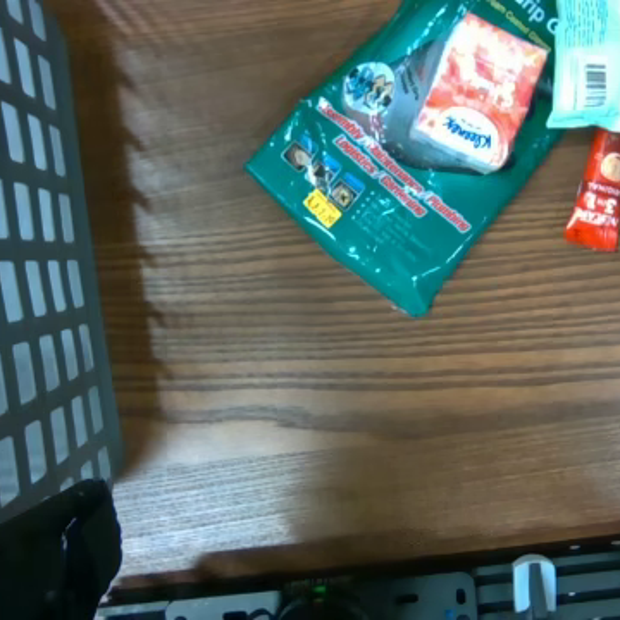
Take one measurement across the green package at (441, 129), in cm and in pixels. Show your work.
Actual size ≈ 12.6 cm
Endpoints: (349, 58), (519, 188)
Size in the image = sqrt((519 - 349)^2 + (188 - 58)^2) = 214 px
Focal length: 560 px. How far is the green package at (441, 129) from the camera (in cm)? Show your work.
Depth = focal length * actual size / size in the image = 560 * 12.6 / 214 = 33.0 cm
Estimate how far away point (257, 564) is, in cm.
38.0
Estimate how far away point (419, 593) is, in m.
0.351
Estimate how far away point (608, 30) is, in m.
0.311
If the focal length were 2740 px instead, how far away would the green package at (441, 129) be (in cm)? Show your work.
Depth = focal length * actual size / size in the image = 2740 * 12.6 / 214 = 161.3 cm
